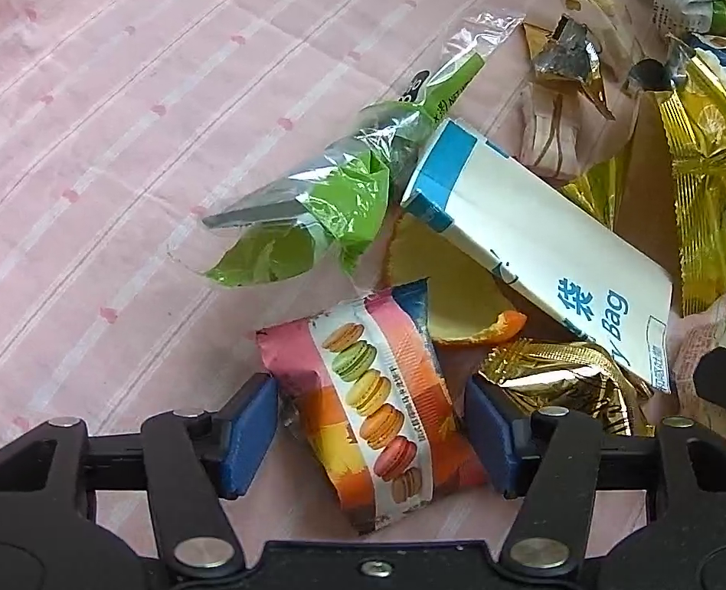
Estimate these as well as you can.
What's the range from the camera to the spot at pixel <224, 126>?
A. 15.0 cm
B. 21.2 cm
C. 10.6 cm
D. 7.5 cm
B
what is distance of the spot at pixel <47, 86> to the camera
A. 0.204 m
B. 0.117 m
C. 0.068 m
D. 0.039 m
A
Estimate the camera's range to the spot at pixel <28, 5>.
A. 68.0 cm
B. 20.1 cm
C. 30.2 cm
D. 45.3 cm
B
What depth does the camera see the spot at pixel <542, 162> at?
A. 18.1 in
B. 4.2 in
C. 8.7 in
C
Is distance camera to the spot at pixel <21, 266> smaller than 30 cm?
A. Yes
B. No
A
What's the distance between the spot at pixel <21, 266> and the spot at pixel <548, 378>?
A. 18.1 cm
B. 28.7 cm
A
